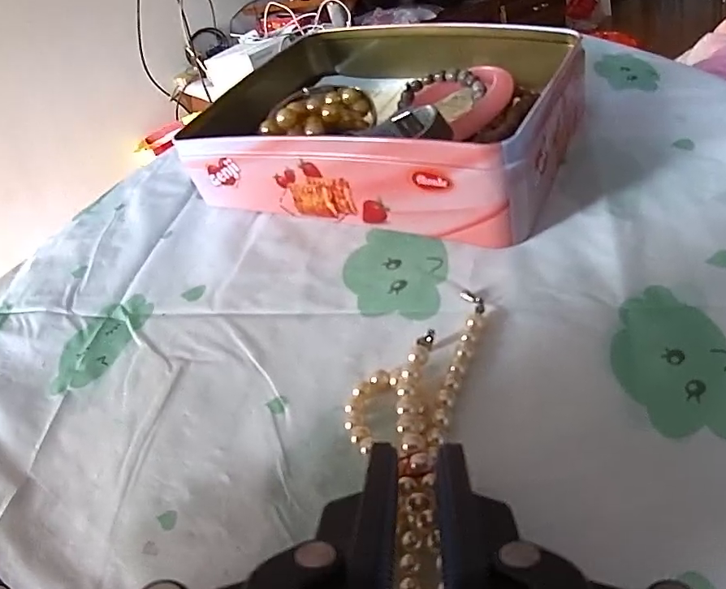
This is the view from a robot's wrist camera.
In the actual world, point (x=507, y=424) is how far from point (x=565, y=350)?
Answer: My estimate is 3.3 cm.
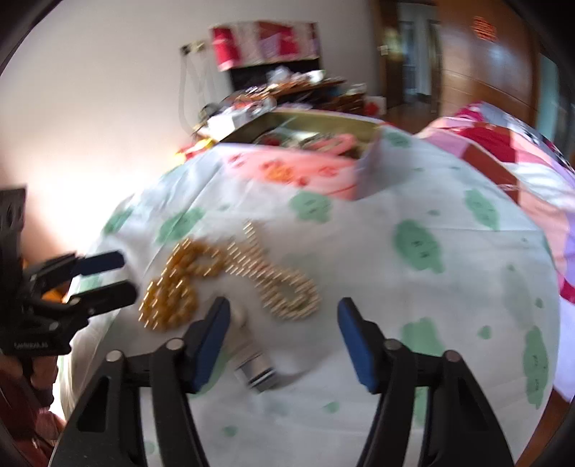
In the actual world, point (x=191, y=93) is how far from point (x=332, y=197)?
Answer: My estimate is 146.2 cm.
